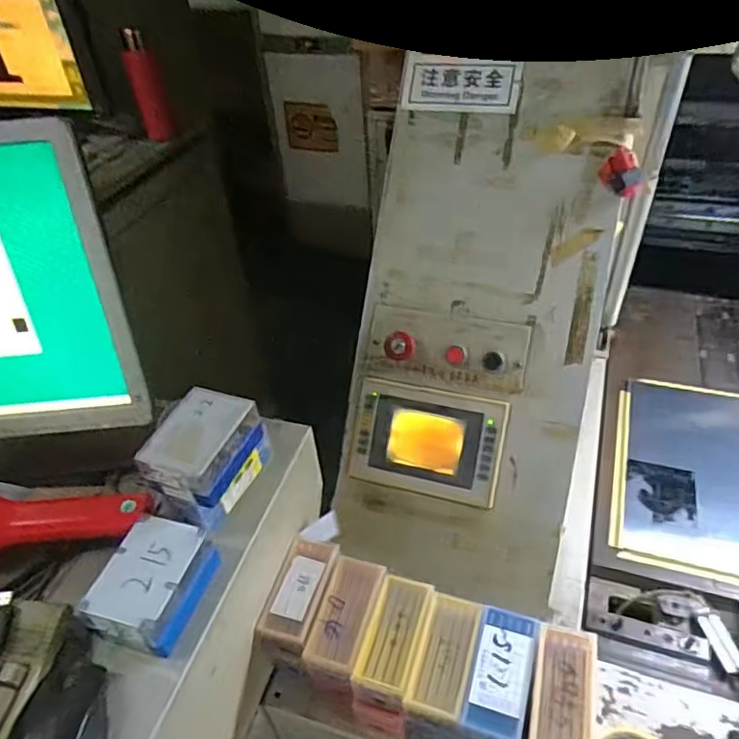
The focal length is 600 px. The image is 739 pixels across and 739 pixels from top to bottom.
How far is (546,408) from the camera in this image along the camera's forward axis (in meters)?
0.74

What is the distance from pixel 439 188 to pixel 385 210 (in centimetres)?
7.8

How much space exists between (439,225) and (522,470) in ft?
1.08

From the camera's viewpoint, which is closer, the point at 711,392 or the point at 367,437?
the point at 367,437

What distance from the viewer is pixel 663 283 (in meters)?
1.47

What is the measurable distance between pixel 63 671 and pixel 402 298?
1.785 feet

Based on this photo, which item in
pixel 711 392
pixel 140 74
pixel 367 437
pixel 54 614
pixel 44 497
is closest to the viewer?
pixel 54 614

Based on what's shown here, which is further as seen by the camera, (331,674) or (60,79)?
(60,79)

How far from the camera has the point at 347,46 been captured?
238.4 cm

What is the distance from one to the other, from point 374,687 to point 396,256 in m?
0.51

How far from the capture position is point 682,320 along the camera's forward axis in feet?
4.20

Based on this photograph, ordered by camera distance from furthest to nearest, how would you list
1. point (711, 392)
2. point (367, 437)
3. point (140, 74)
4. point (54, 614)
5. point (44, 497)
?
point (140, 74), point (711, 392), point (367, 437), point (44, 497), point (54, 614)

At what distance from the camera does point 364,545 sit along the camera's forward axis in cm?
78.9

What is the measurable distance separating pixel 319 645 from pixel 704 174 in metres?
1.28

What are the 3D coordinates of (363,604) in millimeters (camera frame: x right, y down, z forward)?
(-7, 269, 687)

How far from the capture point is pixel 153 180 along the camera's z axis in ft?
4.30

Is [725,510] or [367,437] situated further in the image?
[725,510]

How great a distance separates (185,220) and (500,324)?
36.92 inches

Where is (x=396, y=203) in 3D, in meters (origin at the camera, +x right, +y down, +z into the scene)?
(0.036, -0.221, 0.798)

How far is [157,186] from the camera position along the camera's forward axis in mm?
1326

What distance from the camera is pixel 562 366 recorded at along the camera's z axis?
2.413 ft

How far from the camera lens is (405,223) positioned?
2.613 feet

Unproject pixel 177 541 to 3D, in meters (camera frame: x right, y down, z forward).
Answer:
(-0.185, 0.166, 0.579)
